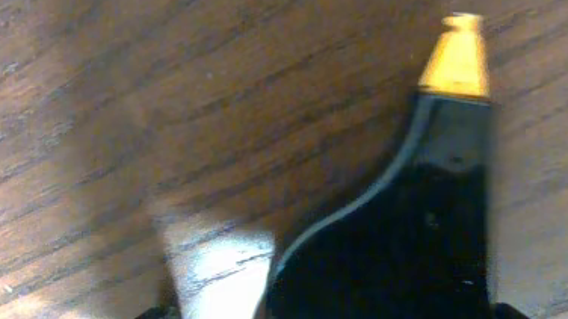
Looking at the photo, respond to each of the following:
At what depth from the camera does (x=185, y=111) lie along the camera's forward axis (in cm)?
8.6

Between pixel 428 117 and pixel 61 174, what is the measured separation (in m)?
0.066

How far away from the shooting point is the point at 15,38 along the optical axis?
0.085 metres

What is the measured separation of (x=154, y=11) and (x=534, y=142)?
0.069 m

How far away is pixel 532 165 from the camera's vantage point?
0.277 ft

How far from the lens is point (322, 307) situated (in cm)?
8.7

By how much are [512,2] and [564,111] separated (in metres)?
0.021

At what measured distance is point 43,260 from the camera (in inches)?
3.83

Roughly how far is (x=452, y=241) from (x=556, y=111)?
0.095 feet

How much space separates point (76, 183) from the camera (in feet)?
0.302

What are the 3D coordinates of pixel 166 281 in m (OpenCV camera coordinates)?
(-0.022, 0.024, 0.096)

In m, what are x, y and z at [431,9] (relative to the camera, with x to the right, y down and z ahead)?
(0.024, -0.024, 0.078)

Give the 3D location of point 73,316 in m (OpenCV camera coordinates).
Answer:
(-0.041, 0.031, 0.101)

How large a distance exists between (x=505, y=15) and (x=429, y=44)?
13 mm

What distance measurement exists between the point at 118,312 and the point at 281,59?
0.059 metres

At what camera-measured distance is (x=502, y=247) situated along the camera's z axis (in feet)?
0.293

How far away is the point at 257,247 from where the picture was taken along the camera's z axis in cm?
9.3

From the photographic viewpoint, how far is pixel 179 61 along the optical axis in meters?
0.084
